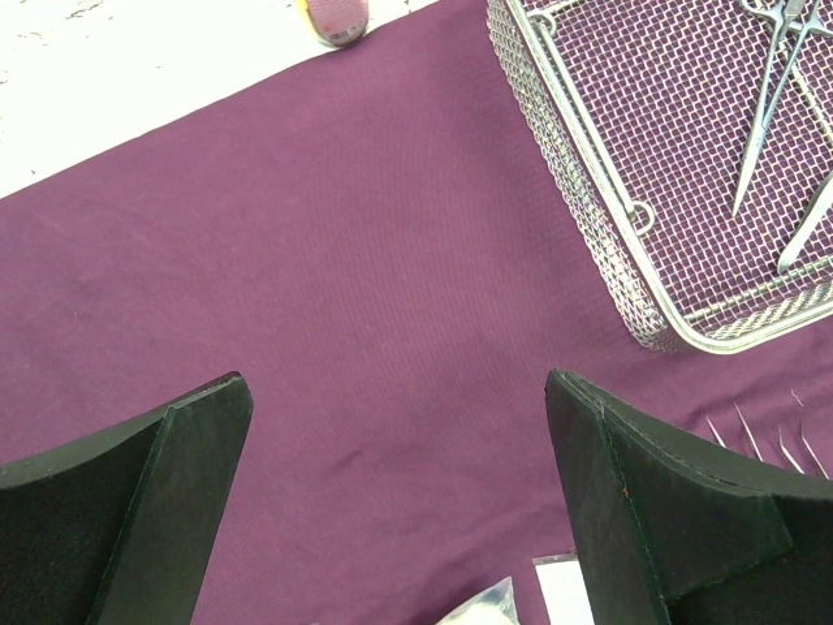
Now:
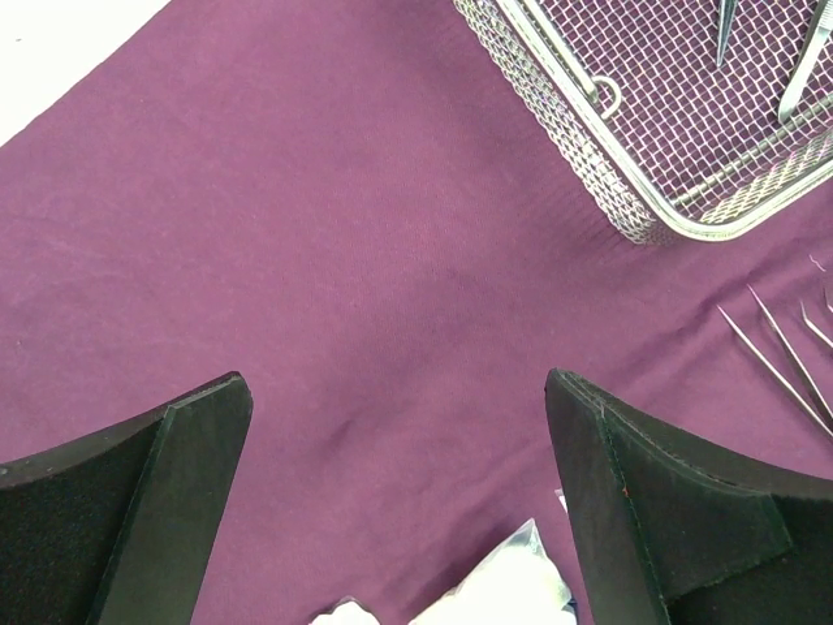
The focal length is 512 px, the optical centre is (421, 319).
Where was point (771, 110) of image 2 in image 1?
[772, 260]
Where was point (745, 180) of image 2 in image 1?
[743, 313]
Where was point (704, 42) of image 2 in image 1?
[724, 195]
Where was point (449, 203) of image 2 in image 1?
[488, 278]
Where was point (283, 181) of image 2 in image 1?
[349, 228]
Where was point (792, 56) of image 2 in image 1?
[793, 222]
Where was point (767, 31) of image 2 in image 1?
[775, 198]
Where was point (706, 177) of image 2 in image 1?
[711, 304]
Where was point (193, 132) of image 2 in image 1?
[283, 170]
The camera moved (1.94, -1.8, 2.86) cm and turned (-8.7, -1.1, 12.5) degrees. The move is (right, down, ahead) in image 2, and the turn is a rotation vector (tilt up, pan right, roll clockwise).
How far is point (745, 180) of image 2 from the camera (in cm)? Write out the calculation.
Same point in image 1: (743, 313)
Lens distortion: small
Without the rotation = (743, 313) rotated by (8.7, 1.1, -12.5) degrees = (747, 161)
Parallax in y = 161 - 180 = -19 px
Pixels from centre = 161 - 319 = -158 px
Depth = (focal length * move down - pixels from centre * move ahead) / parallax = (512 * (-1.8) - (-158) * 2.86) / (-19) = (-921.6 - (-451.88)) / (-19) = -469.72 / (-19) = 24.7 cm
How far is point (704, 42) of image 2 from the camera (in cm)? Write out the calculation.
Same point in image 1: (724, 195)
Lens distortion: small
Without the rotation = (724, 195) rotated by (8.7, 1.1, -12.5) degrees = (711, 37)
Parallax in x = 711 - 704 = 7 px, too small to triangulate
Estimated depth: about 24.9 cm
